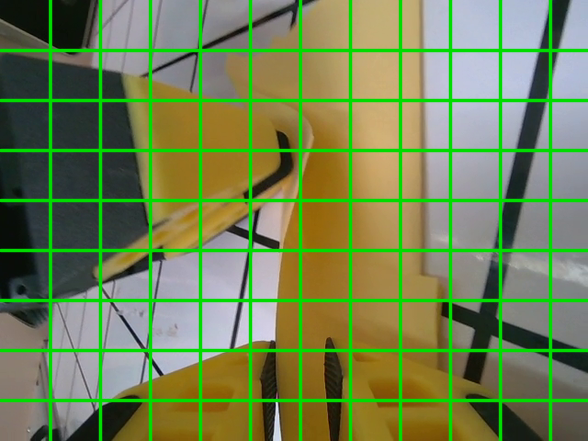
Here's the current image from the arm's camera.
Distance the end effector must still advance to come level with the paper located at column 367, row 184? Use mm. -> About 36 millimeters
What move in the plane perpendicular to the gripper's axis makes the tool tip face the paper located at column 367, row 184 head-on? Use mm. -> Right 20 millimeters, up 34 millimeters
